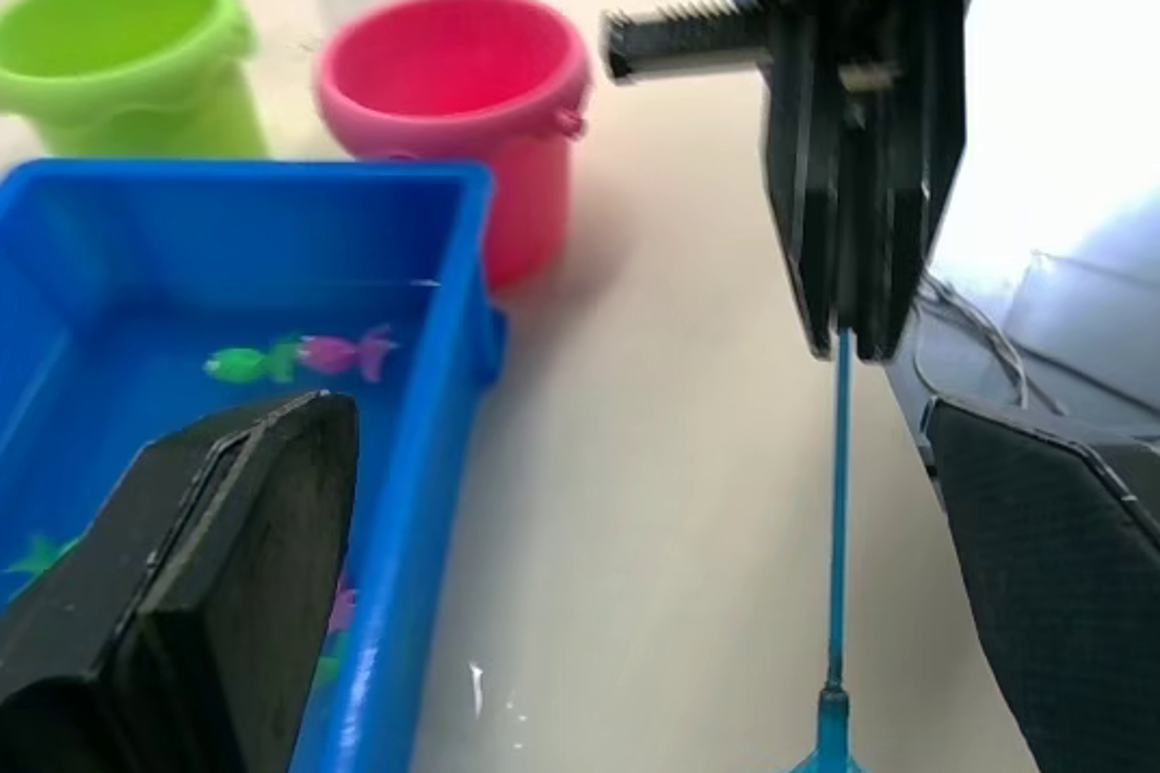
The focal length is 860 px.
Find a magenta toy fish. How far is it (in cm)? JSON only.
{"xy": [330, 356], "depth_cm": 34.9}
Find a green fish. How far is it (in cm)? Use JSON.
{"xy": [239, 362], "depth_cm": 34.8}
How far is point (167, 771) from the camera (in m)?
0.060
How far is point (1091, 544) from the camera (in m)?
0.070
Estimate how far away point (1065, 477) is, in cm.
7.3
